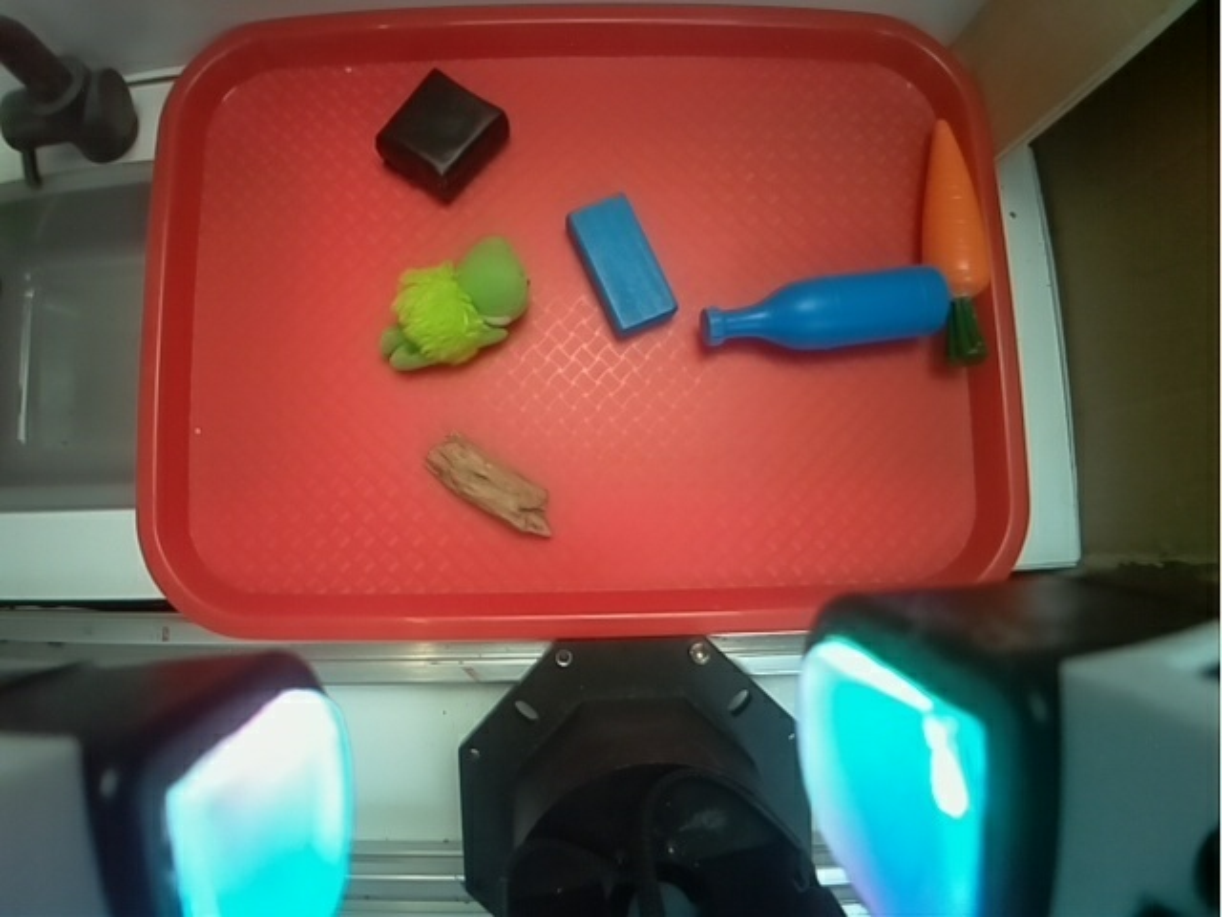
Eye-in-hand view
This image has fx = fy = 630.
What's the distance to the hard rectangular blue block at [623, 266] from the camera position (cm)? 27.9 centimeters
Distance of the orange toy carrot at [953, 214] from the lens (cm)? 28.3 centimeters
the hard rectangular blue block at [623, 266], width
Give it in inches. 1.2 inches
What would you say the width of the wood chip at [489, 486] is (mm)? 22 millimeters
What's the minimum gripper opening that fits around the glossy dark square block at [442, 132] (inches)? 1.8 inches
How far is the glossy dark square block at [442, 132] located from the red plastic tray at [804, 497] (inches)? 9.1 inches
